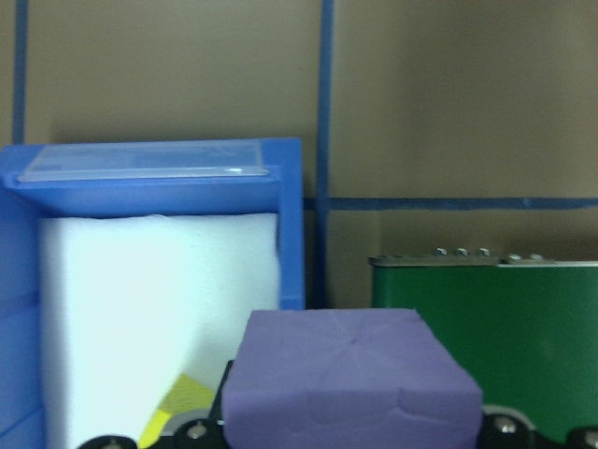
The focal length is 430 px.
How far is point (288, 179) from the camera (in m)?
0.268
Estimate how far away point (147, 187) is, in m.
0.272
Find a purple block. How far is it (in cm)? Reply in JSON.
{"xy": [297, 398], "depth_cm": 11.4}
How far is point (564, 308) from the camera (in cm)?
27.5
